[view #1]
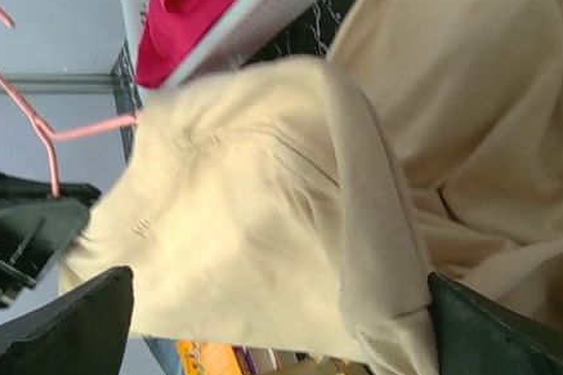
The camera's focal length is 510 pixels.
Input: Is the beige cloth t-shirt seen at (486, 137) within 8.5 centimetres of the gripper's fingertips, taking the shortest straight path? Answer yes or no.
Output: No.
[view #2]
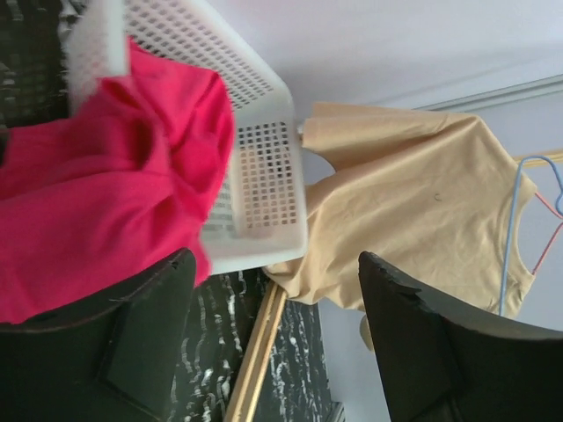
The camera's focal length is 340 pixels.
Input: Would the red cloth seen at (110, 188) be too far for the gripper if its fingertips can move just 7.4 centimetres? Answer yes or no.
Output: Yes.
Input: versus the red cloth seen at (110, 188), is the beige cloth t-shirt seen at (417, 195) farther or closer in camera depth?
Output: Farther.
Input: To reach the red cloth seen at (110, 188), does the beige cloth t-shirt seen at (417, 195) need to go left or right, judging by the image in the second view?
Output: Left.
